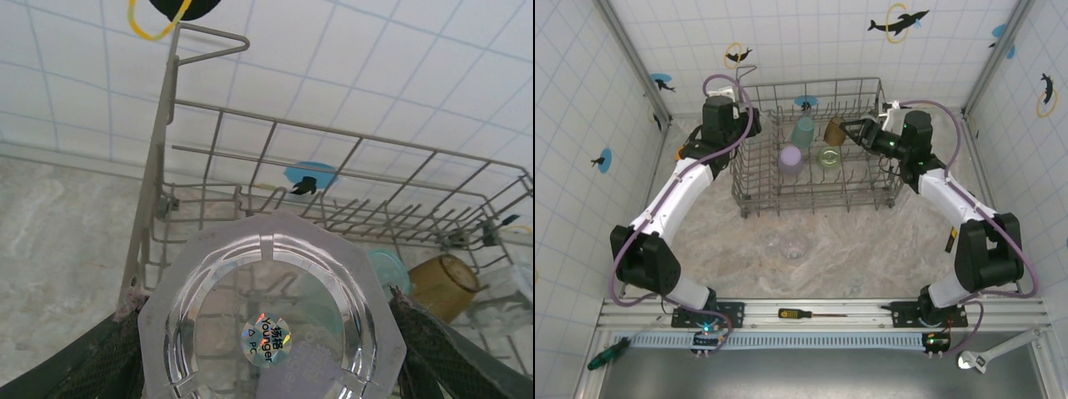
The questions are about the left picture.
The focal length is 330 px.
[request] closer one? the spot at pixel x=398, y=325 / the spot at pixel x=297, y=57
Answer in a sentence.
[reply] Of the two, the spot at pixel x=398, y=325 and the spot at pixel x=297, y=57, the one nearest the camera is the spot at pixel x=398, y=325.
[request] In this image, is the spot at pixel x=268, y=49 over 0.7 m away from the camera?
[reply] nope
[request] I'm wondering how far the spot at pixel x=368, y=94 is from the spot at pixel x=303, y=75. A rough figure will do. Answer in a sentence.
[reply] The straight-line distance between the spot at pixel x=303, y=75 and the spot at pixel x=368, y=94 is 0.09 m.
